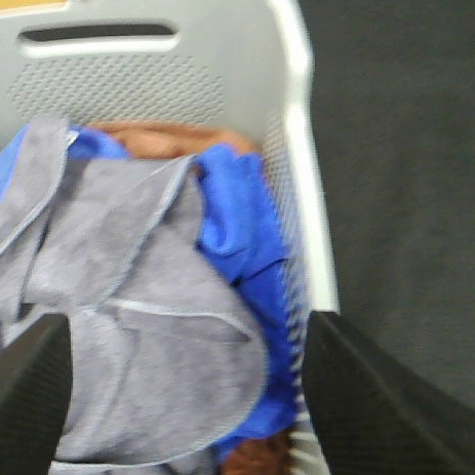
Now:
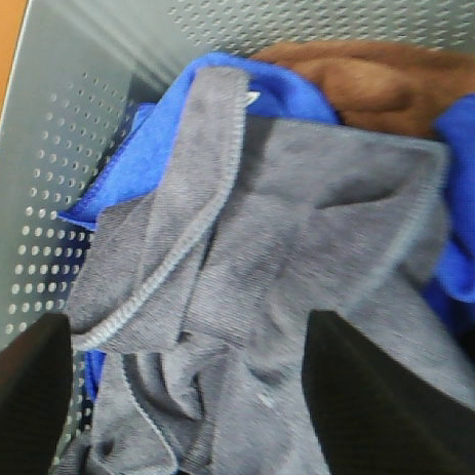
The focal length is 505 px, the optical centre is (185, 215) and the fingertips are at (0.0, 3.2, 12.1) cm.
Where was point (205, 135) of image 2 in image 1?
[38, 159]
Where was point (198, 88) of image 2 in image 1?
[32, 128]
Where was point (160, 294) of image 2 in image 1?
[3, 269]
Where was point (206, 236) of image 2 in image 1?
[41, 227]
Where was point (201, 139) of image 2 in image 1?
[35, 162]
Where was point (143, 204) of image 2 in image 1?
out of view
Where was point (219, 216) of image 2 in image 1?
[51, 215]
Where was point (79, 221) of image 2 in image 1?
out of view
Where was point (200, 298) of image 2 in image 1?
[37, 271]
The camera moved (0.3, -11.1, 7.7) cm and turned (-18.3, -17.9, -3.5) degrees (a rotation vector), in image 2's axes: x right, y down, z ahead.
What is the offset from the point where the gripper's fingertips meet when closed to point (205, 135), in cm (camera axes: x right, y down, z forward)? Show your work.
Same point in image 1: (38, 159)
Lens distortion: small
Without the rotation = (38, 159) rotated by (18.3, 17.9, 3.5) degrees = (204, -16)
Disparity in y = -16 − 135 = -151 px
Pixels from centre = -16 − 215 = -231 px
Depth = (focal length × move down − pixels from centre × move ahead) / disparity = (505 × (-11.1) − (-231) × 7.7) / (-151) = (-5605.5 − (-1778.7)) / (-151) = -3826.8 / (-151) = 25.3 cm
Right of the camera = (x − centre x) × depth / focal length = (205 − 185) × 25.3 / 505 = 1.0 cm
Down from the camera = (y − centre y) × depth / focal length = (135 − 215) × 25.3 / 505 = -4.0 cm
Offset = (right, down, depth) − fingertips = (1.0, -4.0, 25.3) − (0.0, 3.2, 12.1) = (1.0, -7.2, 13.2) cm
Between the fingers? no
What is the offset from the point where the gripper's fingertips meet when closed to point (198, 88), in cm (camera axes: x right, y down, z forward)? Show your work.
Same point in image 1: (32, 128)
Lens distortion: small
Without the rotation = (32, 128) rotated by (18.3, 17.9, 3.5) degrees = (199, -52)
Disparity in y = -52 − 88 = -140 px
Pixels from centre = -52 − 215 = -267 px
Depth = (focal length × move down − pixels from centre × move ahead) / disparity = (505 × (-11.1) − (-267) × 7.7) / (-140) = (-5605.5 − (-2055.9)) / (-140) = -3549.6 / (-140) = 25.4 cm
Right of the camera = (x − centre x) × depth / focal length = (198 − 185) × 25.4 / 505 = 0.7 cm
Down from the camera = (y − centre y) × depth / focal length = (88 − 215) × 25.4 / 505 = -6.4 cm
Offset = (right, down, depth) − fingertips = (0.7, -6.4, 25.4) − (0.0, 3.2, 12.1) = (0.7, -9.6, 13.3) cm
Between the fingers? no
